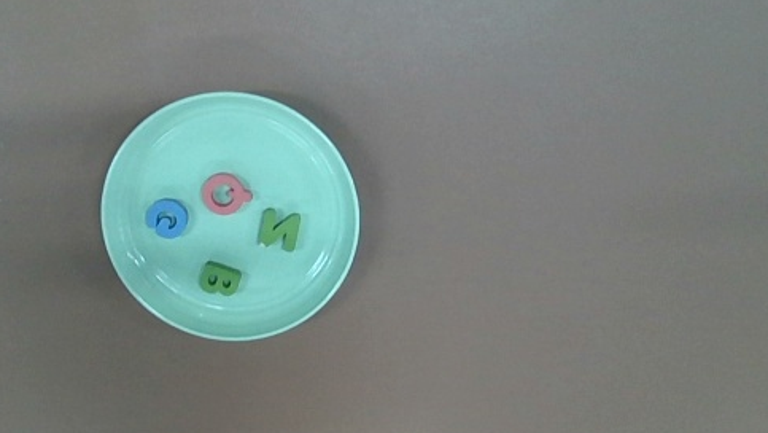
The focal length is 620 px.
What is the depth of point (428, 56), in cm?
46.0
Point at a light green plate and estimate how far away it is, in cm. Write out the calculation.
Pixel: (248, 137)
Edge pixels: (102, 216), (358, 216)
Span in the image = 358 - 102 = 256 px
Physical span ≈ 19.7 cm
Depth = focal length · physical span / span in the image = 620 · 19.7 / 256 = 47.7 cm
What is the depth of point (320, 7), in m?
0.449
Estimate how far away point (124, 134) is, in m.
0.477
